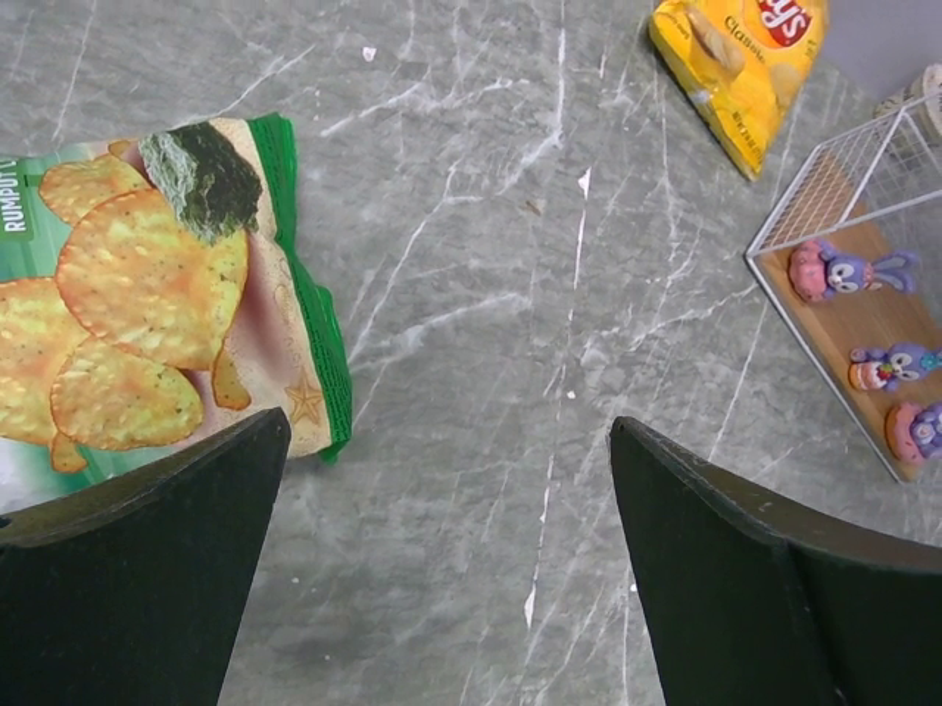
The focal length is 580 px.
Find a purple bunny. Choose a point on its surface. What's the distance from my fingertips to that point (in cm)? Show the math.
Where the fingertips would meet: at (446, 425), depth ≈ 14.9 cm
Purple bunny: at (877, 368), depth ≈ 52.2 cm
Forward = object depth - fingertip depth = 52.2 - 14.9 = 37.3 cm
Right of the fingertips ≈ 38.0 cm
Down from the fingertips ≈ -0.7 cm
Straight-line distance = √(forward² + right² + down²) = √(37.3² + 38.0² + (-0.7)²) = 53.3 cm
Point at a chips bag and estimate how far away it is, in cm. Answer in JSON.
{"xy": [741, 55], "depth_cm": 50.8}
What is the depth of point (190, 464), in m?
0.103
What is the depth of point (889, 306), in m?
0.595
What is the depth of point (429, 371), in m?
0.350
